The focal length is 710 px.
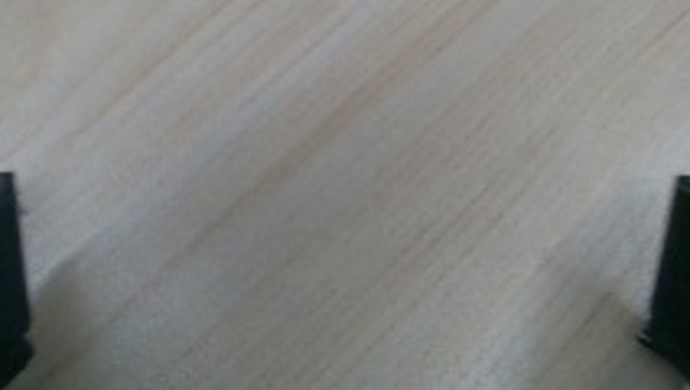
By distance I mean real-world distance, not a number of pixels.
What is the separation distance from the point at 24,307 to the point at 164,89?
0.154 feet

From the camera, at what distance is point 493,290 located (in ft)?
0.36

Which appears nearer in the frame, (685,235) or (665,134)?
(685,235)

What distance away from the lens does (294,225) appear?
113 mm

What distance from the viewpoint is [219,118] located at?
0.393 ft

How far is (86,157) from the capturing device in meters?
0.12

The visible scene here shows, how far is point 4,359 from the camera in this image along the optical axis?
8.3 centimetres

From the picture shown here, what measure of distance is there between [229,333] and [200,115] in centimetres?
3.8

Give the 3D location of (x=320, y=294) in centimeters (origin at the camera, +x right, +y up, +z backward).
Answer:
(-0.4, -1.5, -10.9)

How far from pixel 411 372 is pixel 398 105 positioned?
0.04m

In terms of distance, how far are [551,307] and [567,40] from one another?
1.99 inches

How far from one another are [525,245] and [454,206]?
0.49 inches

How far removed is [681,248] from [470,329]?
0.110ft

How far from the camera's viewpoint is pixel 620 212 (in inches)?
4.67

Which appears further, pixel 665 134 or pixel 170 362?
pixel 665 134

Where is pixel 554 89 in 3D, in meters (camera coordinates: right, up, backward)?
(0.036, 0.019, -0.127)

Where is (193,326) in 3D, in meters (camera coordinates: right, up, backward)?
(-0.023, -0.020, -0.105)

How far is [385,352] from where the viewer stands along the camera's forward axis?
0.11 meters

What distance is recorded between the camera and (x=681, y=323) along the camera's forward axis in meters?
0.09

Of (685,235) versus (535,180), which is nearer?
(685,235)

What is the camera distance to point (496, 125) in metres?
0.12
